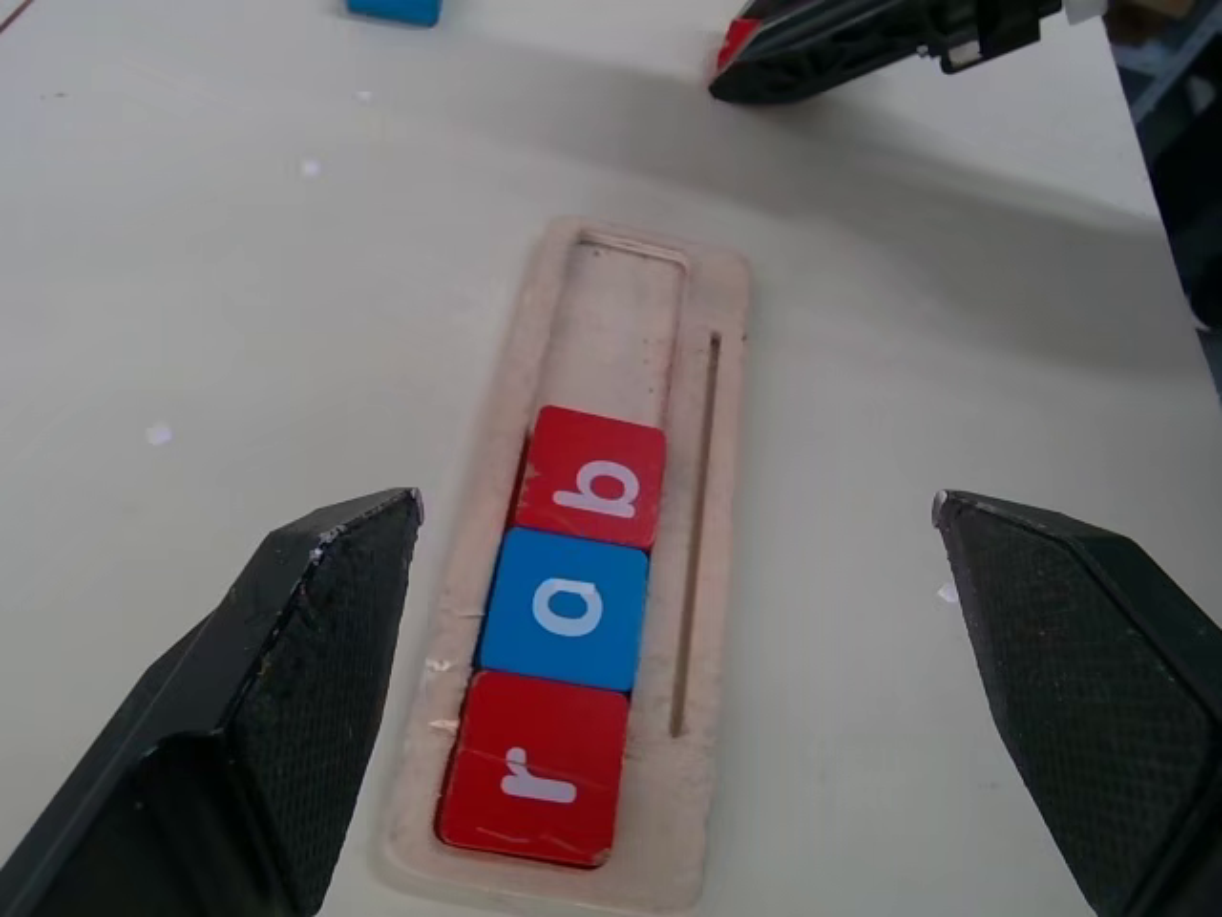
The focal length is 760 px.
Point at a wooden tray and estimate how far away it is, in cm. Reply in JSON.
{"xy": [711, 574], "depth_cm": 16.1}
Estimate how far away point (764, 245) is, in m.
0.22
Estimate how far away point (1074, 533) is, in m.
0.07
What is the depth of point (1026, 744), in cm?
8.1
